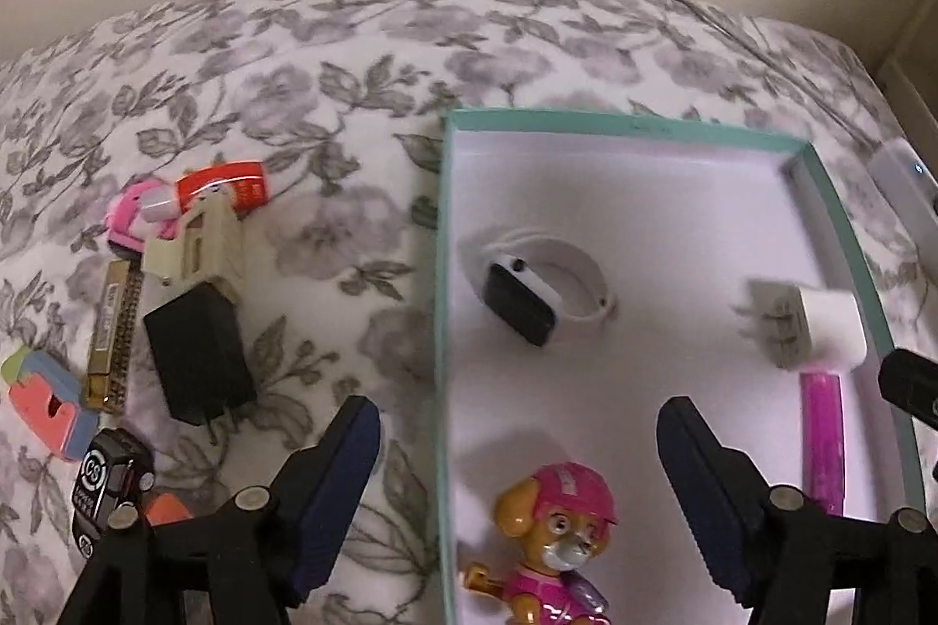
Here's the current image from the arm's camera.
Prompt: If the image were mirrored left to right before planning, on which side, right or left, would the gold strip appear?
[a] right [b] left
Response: [a] right

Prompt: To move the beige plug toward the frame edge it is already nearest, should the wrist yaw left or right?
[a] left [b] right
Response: [b] right

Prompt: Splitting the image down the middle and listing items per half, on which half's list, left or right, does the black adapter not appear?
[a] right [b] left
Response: [a] right

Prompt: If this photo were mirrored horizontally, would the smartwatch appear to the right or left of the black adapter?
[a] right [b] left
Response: [b] left

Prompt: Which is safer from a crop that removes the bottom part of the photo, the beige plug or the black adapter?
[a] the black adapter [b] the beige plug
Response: [b] the beige plug

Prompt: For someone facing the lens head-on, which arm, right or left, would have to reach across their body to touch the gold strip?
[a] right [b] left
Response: [b] left

